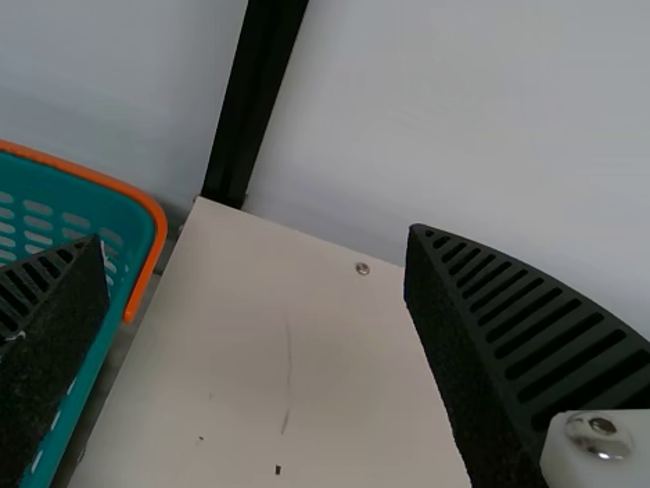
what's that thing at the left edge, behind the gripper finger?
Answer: it's a teal plastic basket with an orange rim.
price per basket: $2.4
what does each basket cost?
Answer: each basket costs $2.4.
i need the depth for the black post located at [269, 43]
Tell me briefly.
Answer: The camera is 43.2 cm from the black post located at [269, 43].
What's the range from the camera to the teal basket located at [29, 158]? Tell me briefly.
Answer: It's roughly 45.5 cm from the lens.
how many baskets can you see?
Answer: there's one basket.
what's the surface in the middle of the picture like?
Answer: it's a flat, pale off-white board with a few dark marks on it.
